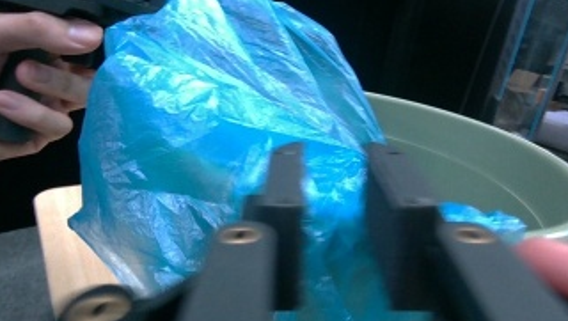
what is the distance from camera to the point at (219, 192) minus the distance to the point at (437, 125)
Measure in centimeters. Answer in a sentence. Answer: Depth difference is -15 centimetres.
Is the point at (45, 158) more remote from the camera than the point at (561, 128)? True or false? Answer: False
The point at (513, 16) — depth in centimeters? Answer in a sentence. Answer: That's 133 centimetres.
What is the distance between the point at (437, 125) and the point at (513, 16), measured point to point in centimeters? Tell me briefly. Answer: Approximately 137 centimetres.
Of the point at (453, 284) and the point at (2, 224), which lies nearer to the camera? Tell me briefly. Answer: Going with the point at (453, 284).
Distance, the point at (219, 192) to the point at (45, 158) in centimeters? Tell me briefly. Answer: 137 centimetres or so.
